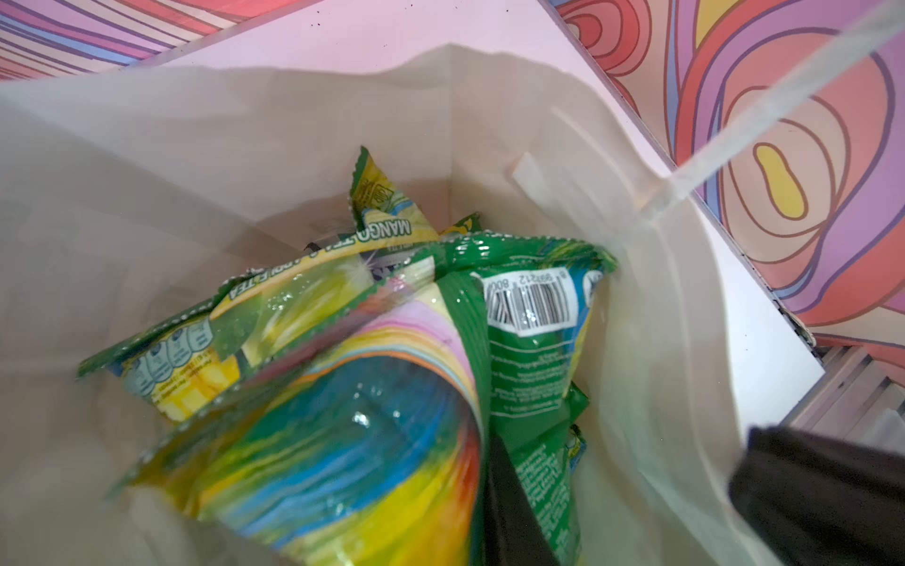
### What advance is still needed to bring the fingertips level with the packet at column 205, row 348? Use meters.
0.026 m.

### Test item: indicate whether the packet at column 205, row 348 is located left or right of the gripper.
It's left for the packet at column 205, row 348.

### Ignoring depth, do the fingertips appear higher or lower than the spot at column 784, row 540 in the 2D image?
The fingertips are higher in the 2D image.

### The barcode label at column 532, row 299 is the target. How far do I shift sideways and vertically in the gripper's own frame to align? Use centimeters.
It's 2.8 cm to the right and 3.3 cm up.

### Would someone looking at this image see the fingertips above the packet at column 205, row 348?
No.

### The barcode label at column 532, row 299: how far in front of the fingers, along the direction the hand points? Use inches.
Still 1.3 in.

